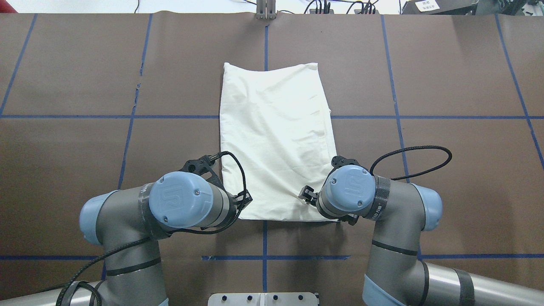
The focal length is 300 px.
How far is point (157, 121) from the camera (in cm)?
89.1
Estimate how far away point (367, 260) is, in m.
0.758
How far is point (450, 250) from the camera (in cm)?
76.8
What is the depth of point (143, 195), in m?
0.426
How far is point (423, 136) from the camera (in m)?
0.883
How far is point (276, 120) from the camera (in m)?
0.889
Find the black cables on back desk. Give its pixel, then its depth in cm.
(320, 5), 113.8 cm
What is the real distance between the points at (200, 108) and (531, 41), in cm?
114.3
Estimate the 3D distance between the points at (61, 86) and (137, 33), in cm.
29.3
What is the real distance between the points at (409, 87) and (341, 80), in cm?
21.4
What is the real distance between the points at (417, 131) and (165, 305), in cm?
80.0
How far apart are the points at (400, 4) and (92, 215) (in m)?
1.277
